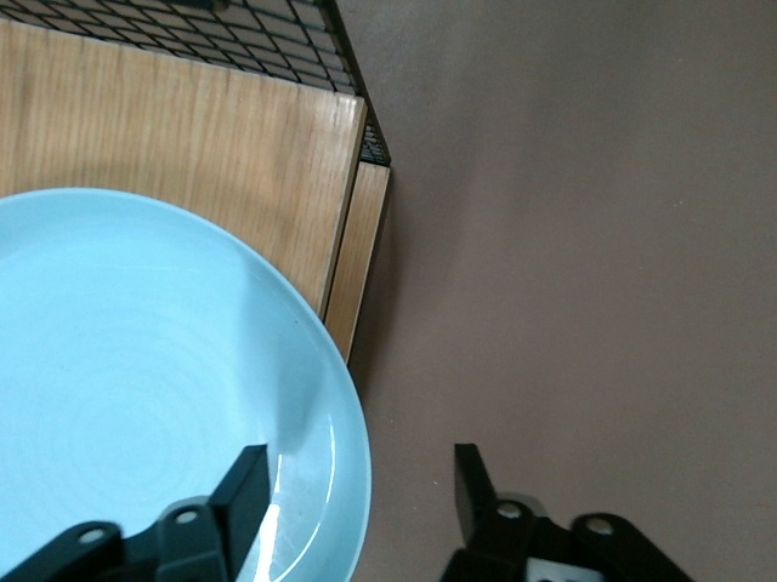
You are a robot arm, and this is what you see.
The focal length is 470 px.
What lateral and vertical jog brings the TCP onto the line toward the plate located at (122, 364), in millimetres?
Left 84 mm and up 34 mm.
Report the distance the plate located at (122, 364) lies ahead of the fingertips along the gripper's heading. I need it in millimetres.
About 5 mm.
